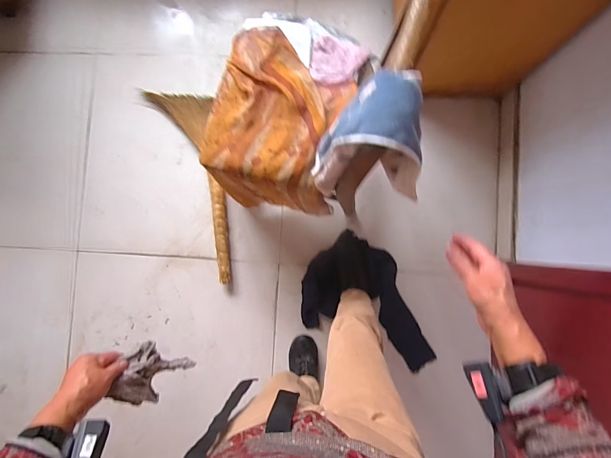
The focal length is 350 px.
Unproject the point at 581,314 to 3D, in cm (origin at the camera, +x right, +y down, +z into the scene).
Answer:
(84.1, 26.0, 107.5)

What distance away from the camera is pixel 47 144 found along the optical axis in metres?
1.41

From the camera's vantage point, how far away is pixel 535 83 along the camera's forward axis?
1112mm

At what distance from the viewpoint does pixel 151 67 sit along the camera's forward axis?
4.496ft

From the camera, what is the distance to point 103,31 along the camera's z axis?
4.596 feet

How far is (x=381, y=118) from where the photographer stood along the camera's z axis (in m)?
0.45

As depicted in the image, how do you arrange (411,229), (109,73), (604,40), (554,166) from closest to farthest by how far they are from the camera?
(604,40) → (554,166) → (411,229) → (109,73)

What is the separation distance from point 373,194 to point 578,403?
3.033 feet

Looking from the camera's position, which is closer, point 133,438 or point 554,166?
point 554,166

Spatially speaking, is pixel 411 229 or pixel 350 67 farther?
pixel 411 229

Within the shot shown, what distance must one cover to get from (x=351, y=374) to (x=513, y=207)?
0.87 metres

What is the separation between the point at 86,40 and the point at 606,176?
6.011ft

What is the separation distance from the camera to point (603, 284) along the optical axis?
100.0 cm

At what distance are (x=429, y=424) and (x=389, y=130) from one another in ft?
3.69

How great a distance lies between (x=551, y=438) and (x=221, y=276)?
1062 mm

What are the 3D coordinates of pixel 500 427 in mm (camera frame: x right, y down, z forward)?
(226, 230, 408)

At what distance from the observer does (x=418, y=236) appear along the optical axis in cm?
122.4

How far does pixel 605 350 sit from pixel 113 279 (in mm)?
1608

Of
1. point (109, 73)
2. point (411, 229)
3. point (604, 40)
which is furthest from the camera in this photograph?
point (109, 73)

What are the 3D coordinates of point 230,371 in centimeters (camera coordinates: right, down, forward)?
(-28.0, 53.2, 131.5)

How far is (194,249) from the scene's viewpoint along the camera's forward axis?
1.31 m

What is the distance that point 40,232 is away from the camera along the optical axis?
1.46m

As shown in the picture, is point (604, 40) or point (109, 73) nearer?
point (604, 40)
